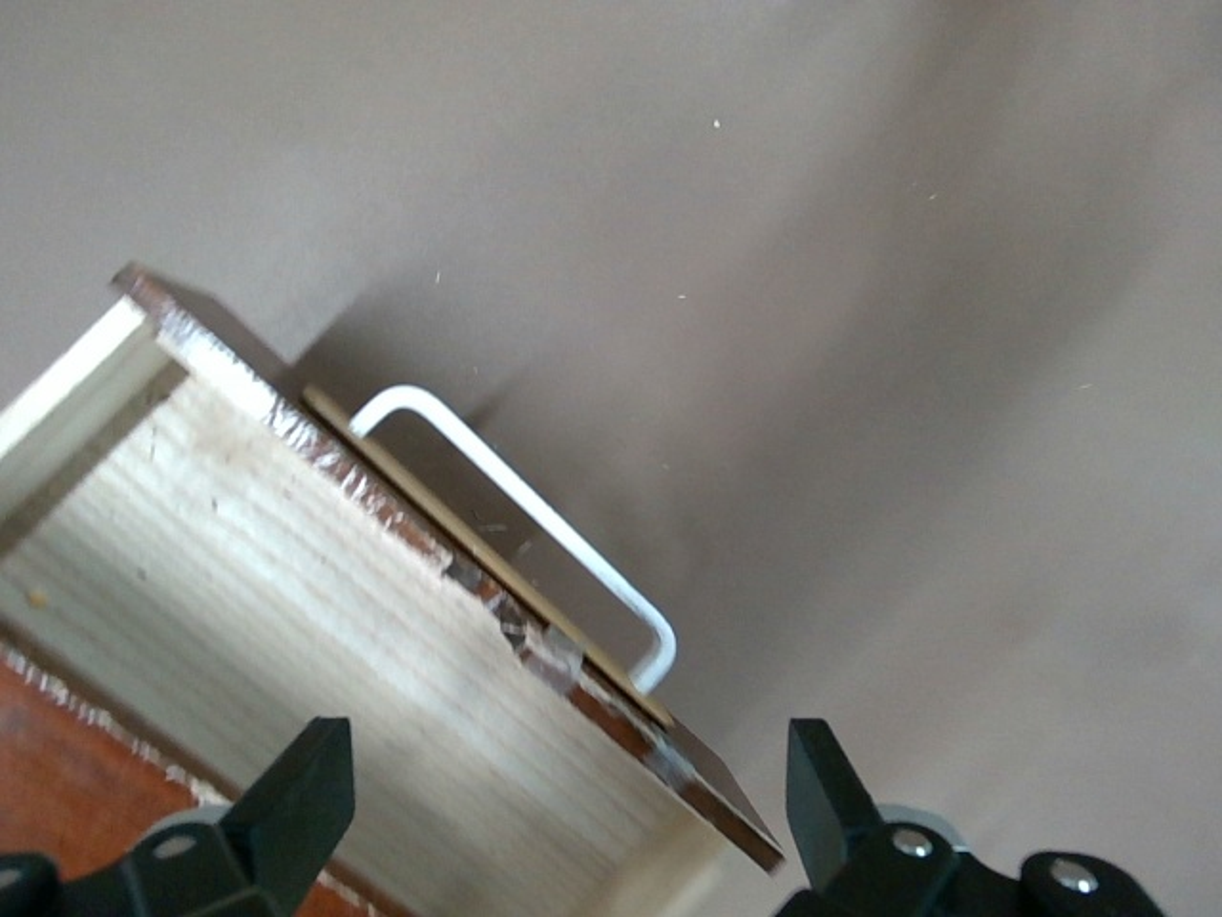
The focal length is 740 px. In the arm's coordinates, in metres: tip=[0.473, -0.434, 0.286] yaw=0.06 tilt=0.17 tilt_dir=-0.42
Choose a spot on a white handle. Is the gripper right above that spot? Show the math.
White handle: pixel (392, 400)
Where the gripper would land: (526, 492)
Offset right in the picture ≈ -0.075 m
Offset up in the picture ≈ 0.058 m
Picture right, in the arm's axes = (cos(yaw), sin(yaw)) = (cos(0.06), sin(0.06)) = (0.998, 0.060)
Picture up, in the arm's axes = (-sin(yaw), cos(yaw)) = (-0.060, 0.998)
Move = offset right × picture right + offset up × picture up = -0.075 × (0.998, 0.060) + 0.058 × (-0.060, 0.998) = (-0.078, 0.053) m
Target = tip + move = (0.473, -0.434) + (-0.078, 0.053) = (0.395, -0.381) m
Distance to move = √((-0.078)² + 0.053²) = 0.094 m
Lined up (within 0.02 m)? 0.094 ≥ 0.02, so no
